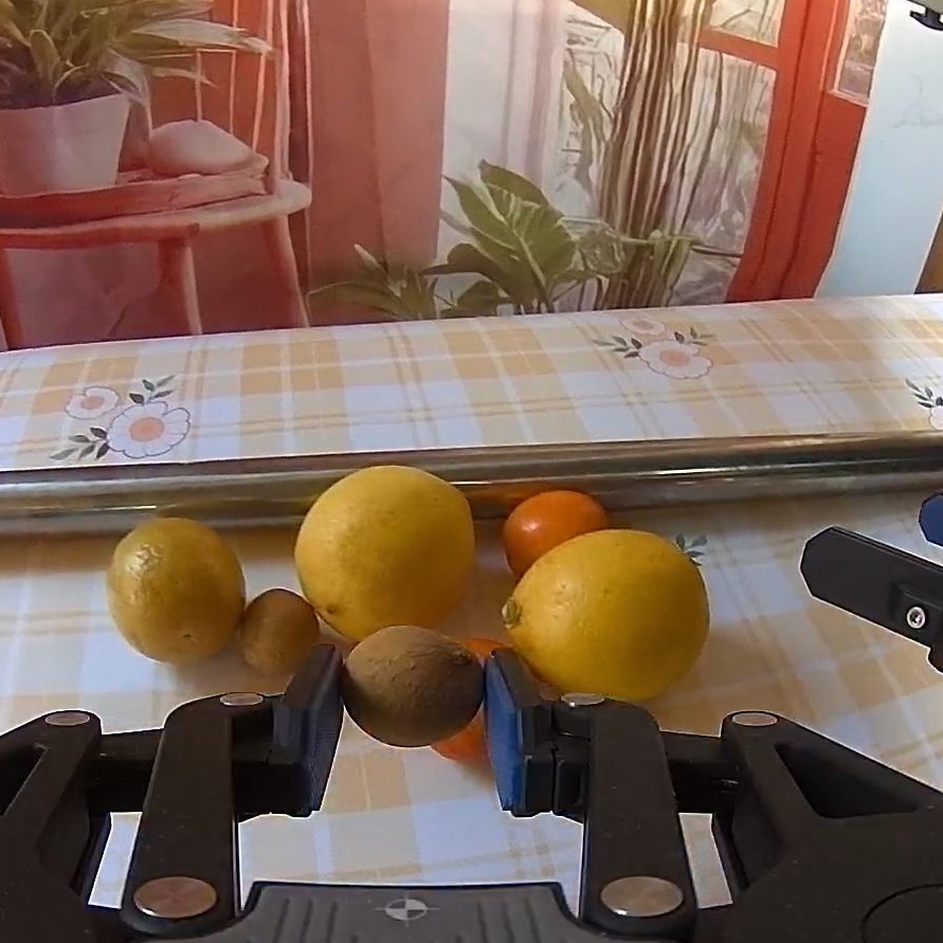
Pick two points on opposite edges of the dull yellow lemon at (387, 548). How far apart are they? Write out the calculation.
Physical size ≈ 5.7 cm
Opposite edges: (295, 566), (473, 532)
Size in pixels = √((473 − 295)² + (566 − 532)²) = 181 px
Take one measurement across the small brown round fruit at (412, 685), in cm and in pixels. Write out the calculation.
Physical size ≈ 2.2 cm
Opposite edges: (412, 627), (412, 746)
Size in pixels = 746 − 627 = 119 px
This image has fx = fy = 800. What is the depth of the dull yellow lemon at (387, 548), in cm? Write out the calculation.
Depth = focal length × physical size / size in pixels = 800 × 5.7 / 181 = 25.2 cm
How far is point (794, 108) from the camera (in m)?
0.579
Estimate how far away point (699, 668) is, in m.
0.259
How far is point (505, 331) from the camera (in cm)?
42.1
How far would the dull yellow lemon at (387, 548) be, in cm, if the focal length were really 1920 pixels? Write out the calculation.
Depth = focal length × physical size / size in pixels = 1920 × 5.7 / 181 = 60.5 cm
